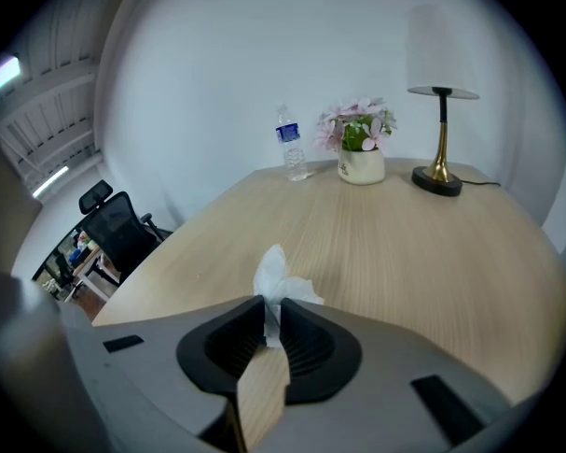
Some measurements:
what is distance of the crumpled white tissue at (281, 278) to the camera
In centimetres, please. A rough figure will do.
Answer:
11cm
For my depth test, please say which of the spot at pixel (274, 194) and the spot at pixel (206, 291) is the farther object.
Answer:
the spot at pixel (274, 194)
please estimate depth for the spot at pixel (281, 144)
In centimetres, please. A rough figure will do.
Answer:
37cm
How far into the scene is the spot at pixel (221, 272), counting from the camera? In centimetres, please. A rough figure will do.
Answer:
20cm
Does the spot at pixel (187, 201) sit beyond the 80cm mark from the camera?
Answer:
yes
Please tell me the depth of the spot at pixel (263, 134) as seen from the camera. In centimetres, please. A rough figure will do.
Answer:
54cm
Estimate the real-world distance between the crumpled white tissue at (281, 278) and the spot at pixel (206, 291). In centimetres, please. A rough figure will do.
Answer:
13cm
